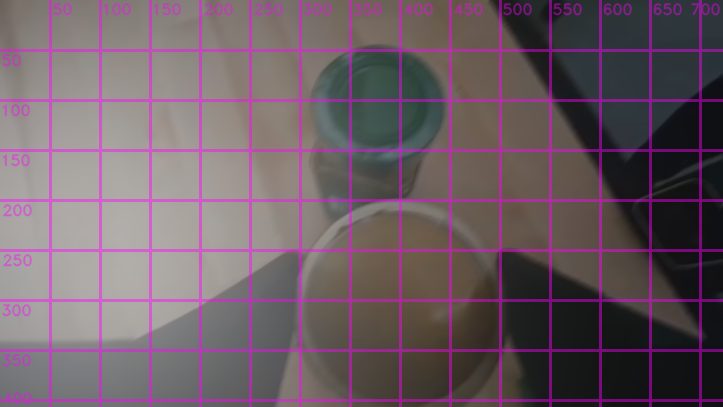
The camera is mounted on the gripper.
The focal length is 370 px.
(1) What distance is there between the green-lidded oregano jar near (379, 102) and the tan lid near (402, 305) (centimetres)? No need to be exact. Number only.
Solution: 7
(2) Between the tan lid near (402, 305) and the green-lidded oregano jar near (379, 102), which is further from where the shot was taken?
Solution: green-lidded oregano jar
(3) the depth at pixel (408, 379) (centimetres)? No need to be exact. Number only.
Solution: 9
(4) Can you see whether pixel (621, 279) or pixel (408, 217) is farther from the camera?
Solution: pixel (621, 279)
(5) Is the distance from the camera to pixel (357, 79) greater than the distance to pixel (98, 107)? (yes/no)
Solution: No
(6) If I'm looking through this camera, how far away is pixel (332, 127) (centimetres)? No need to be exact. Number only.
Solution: 12
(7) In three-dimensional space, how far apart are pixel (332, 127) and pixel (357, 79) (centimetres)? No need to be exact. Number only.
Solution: 2
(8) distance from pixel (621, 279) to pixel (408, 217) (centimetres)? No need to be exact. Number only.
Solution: 19
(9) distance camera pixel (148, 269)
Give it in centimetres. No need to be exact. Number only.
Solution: 21
